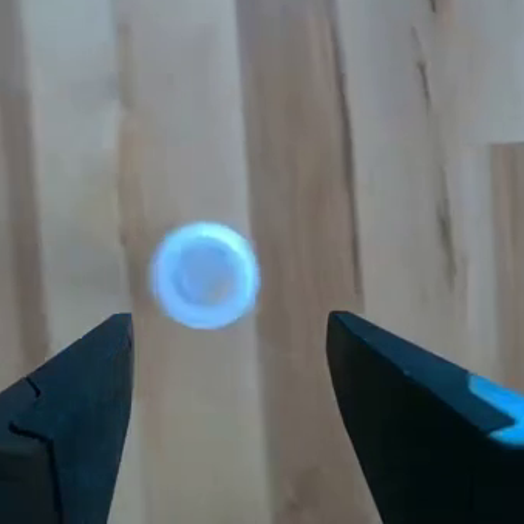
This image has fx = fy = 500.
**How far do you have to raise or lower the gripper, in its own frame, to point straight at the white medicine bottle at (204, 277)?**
3.0 centimetres down

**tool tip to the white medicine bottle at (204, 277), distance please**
10.0 centimetres

